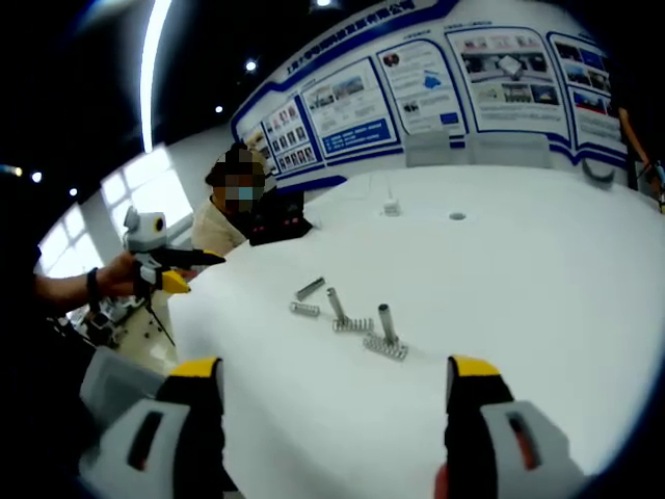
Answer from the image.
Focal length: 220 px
The spot at (473, 95) lies at roughly one hundred twenty centimetres from the camera.
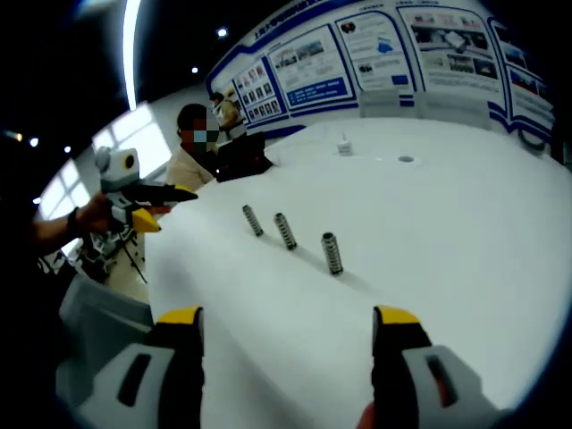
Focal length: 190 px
The spot at (169, 137) lies at roughly three hundred thirty-three centimetres from the camera.
